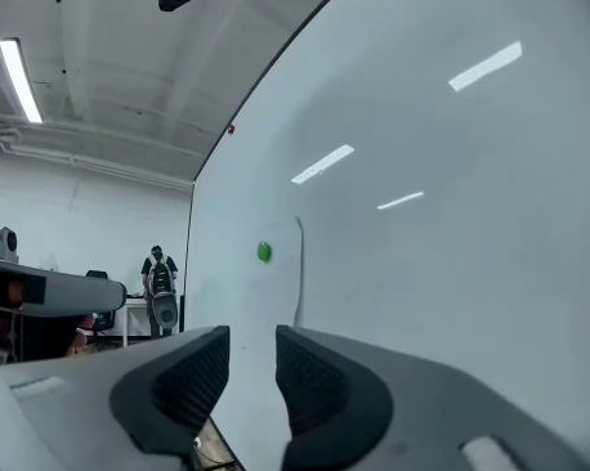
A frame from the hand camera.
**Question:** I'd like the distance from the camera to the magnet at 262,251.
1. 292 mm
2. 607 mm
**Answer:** 1.

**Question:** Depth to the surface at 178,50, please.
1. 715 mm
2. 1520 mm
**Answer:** 2.

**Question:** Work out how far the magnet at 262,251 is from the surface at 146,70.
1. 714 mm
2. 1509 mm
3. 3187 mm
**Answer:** 3.

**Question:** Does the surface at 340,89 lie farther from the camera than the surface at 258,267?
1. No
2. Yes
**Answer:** 1.

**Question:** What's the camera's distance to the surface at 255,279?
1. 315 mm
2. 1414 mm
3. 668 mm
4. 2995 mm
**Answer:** 1.

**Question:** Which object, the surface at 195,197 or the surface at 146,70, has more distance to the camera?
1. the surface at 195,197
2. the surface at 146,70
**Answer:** 2.

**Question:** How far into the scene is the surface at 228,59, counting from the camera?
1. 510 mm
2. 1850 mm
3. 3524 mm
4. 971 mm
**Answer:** 2.

